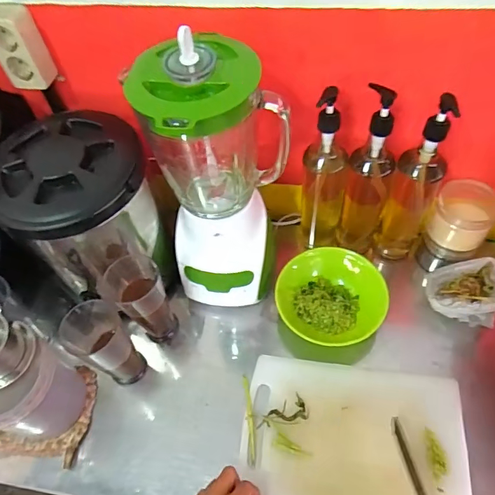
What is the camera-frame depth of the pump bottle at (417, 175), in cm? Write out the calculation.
Opposite edges: (453, 94), (380, 256)
True size across the view ≈ 27.4 cm
Size in pixels = √((453 − 380)² + (256 − 94)²) = 178 px
Focal length ≈ 420 px
Depth = focal length × true size ÷ size in pixels = 420 × 27.4 ÷ 178 = 64.7 cm
